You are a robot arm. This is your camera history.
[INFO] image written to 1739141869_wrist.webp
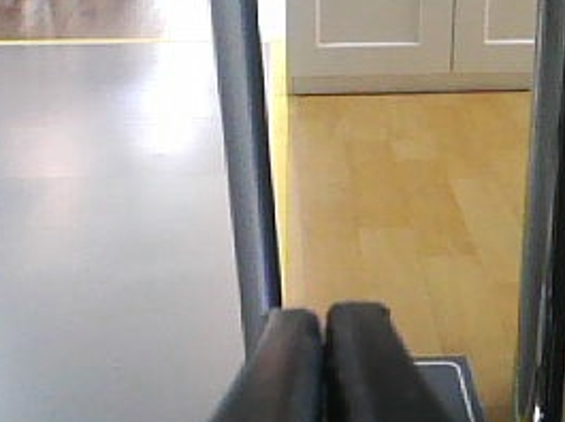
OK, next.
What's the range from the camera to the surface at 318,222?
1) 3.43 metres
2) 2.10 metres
2

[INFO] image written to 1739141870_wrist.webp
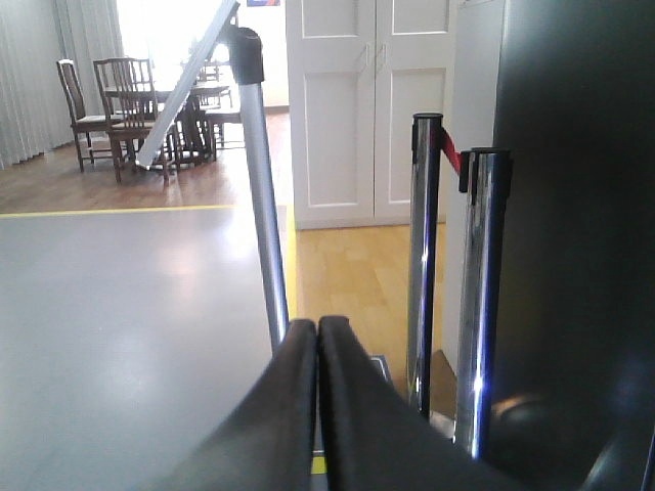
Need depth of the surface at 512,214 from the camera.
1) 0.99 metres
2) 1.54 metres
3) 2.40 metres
1

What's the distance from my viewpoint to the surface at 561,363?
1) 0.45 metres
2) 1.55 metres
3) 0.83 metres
3

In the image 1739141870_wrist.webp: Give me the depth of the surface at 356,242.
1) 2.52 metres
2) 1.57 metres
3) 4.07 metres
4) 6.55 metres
1

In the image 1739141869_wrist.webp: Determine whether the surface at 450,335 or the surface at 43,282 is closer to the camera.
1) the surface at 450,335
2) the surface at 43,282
1

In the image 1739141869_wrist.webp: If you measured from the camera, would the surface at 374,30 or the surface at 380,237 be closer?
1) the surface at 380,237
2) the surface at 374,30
1

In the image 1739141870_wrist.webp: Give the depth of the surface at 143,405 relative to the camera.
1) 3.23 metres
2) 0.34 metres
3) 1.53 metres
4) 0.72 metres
3

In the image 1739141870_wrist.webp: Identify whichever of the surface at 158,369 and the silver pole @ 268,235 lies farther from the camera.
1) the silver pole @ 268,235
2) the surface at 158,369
2

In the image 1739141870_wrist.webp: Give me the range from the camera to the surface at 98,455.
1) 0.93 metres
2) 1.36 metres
2

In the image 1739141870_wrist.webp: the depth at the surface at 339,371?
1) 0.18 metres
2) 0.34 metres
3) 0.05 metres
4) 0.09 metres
4

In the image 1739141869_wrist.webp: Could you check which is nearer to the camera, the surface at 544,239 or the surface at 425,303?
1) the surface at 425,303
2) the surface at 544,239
2

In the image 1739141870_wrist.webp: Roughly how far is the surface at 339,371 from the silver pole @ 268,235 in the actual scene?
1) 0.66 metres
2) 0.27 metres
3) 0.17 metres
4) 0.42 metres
4

